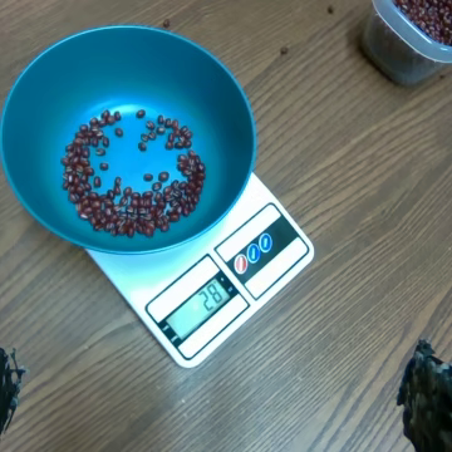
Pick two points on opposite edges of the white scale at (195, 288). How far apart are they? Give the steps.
Actual size ≈ 15.2 cm
Opposite edges: (136, 313), (277, 201)
Apparent size = √((277 - 136)² + (313 - 201)²) = 180 px
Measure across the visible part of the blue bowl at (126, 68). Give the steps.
Actual size ≈ 16.2 cm
Opposite edges: (127, 25), (127, 252)
Apparent size = 252 - 25 = 227 px
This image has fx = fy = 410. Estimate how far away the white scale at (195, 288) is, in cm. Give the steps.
Depth = focal length · actual size / apparent size = 410 · 15.2 / 180 = 34.6 cm
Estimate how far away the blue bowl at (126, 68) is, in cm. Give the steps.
Depth = focal length · actual size / apparent size = 410 · 16.2 / 227 = 29.3 cm
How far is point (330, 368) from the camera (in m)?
0.344
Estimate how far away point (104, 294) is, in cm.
33.6
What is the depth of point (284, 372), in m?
0.338
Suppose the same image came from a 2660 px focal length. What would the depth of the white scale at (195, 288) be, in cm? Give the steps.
Depth = focal length · actual size / apparent size = 2660 · 15.2 / 180 = 224.6 cm
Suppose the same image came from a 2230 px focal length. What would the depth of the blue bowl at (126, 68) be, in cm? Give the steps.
Depth = focal length · actual size / apparent size = 2230 · 16.2 / 227 = 159.1 cm
